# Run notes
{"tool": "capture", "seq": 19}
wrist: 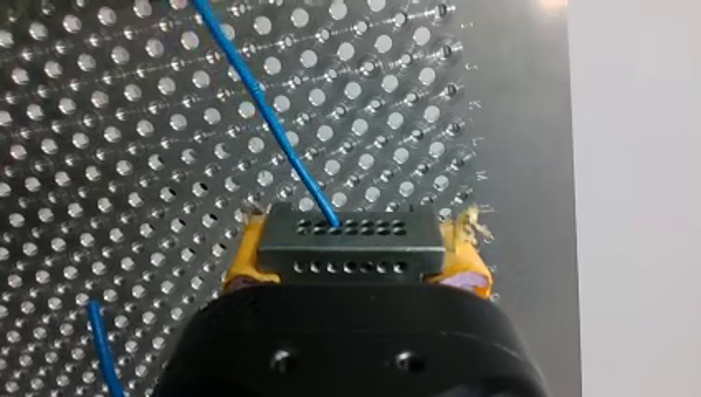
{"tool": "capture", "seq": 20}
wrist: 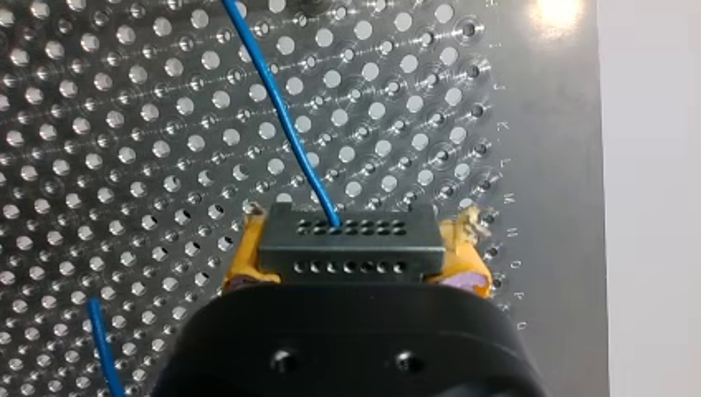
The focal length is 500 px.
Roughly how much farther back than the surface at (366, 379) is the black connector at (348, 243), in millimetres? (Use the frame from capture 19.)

43

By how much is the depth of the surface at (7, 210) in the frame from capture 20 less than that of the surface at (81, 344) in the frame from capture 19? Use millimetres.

51

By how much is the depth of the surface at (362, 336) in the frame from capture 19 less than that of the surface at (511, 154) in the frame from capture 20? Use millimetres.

214

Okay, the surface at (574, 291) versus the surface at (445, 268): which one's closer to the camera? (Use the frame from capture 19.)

surface at (445, 268)

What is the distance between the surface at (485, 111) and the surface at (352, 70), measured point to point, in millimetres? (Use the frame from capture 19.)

82

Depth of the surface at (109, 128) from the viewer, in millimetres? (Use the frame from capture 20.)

275

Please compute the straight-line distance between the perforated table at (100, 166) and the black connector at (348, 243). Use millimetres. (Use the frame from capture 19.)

238

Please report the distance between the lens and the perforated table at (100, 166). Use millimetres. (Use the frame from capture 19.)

296

